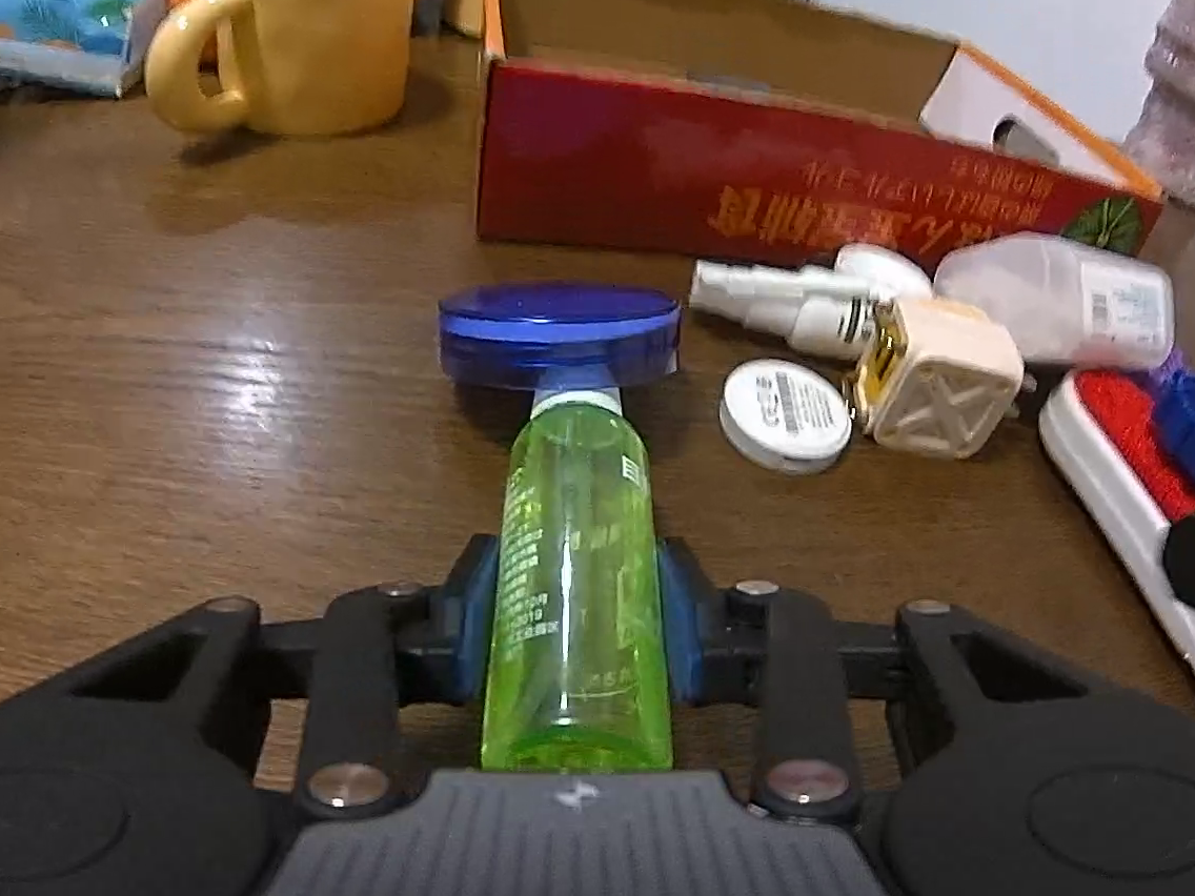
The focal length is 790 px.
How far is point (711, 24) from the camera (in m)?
0.46
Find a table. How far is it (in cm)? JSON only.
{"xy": [112, 398], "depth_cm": 19.8}
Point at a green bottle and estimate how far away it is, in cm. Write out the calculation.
Location: (578, 565)
Endpoints: (497, 575), (658, 571)
Apparent span = sqrt((658 - 497)^2 + (575 - 571)^2) = 161 px
Real span ≈ 2.7 cm
Depth = focal length * real span / apparent span = 790 * 2.7 / 161 = 13.2 cm
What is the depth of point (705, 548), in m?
0.20
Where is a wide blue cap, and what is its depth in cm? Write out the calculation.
Location: (559, 334)
Endpoints: (439, 339), (679, 339)
Apparent span = 679 - 439 = 240 px
Real span ≈ 6.3 cm
Depth = focal length * real span / apparent span = 790 * 6.3 / 240 = 20.7 cm
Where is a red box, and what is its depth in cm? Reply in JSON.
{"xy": [690, 164], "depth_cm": 27.3}
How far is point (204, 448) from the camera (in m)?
0.19
